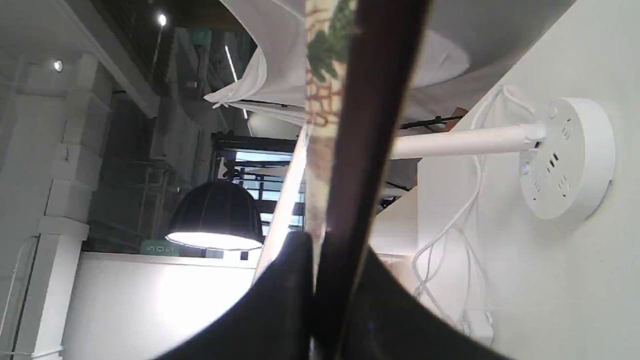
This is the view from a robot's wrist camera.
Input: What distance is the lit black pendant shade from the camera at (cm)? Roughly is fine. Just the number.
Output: 356
